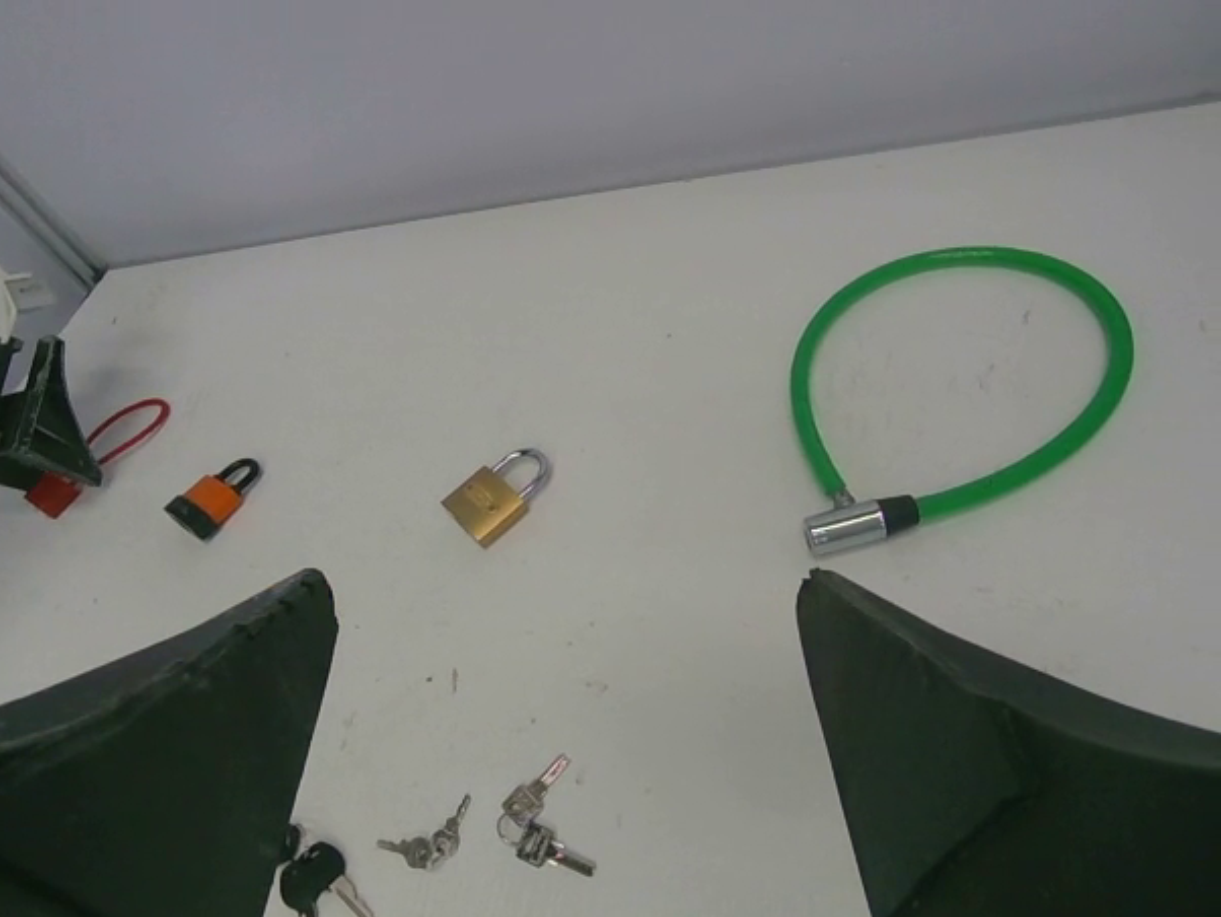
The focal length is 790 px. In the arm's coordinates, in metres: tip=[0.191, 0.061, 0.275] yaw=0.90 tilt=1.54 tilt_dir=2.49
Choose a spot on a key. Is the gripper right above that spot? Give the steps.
Key: at (538, 851)
Spot straight below the gripper: (742, 879)
Gap right in the image ≈ -0.096 m
Gap up in the image ≈ 0.017 m
Image right, in the arm's axes = (cos(yaw), sin(yaw)) = (cos(0.90), sin(0.90)) = (0.622, 0.783)
Image up, in the arm's axes = (-sin(yaw), cos(yaw)) = (-0.783, 0.622)
Move = gap right × image right + gap up × image up = -0.096 × (0.622, 0.783) + 0.017 × (-0.783, 0.622) = (-0.073, -0.065) m
New position = tip + move = (0.191, 0.061) + (-0.073, -0.065) = (0.118, -0.004) m
Distance to move = √((-0.073)² + (-0.065)²) = 0.098 m
Lined up (within 0.02 m)? 0.098 ≥ 0.02, so no
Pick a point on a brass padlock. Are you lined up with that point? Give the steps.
Brass padlock: at (483, 502)
Spot straight below the gripper: (742, 879)
Gap right in the image ≈ -0.136 m
Gap up in the image ≈ 0.226 m
Image right, in the arm's axes = (cos(yaw), sin(yaw)) = (cos(0.90), sin(0.90)) = (0.622, 0.783)
Image up, in the arm's axes = (-sin(yaw), cos(yaw)) = (-0.783, 0.622)
Move = gap right × image right + gap up × image up = -0.136 × (0.622, 0.783) + 0.226 × (-0.783, 0.622) = (-0.262, 0.034) m
New position = tip + move = (0.191, 0.061) + (-0.262, 0.034) = (-0.071, 0.095) m
Distance to move = √((-0.262)² + 0.034²) = 0.264 m
Lined up (within 0.02 m)? 0.264 ≥ 0.02, so no
